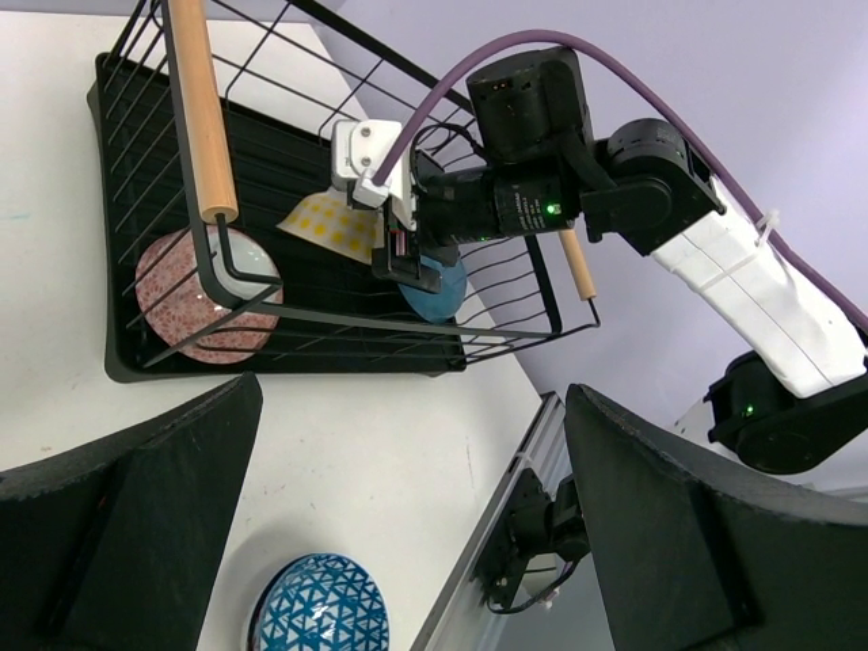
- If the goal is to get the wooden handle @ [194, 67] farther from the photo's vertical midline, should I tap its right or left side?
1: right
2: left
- 1
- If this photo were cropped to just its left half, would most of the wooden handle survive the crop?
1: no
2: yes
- 2
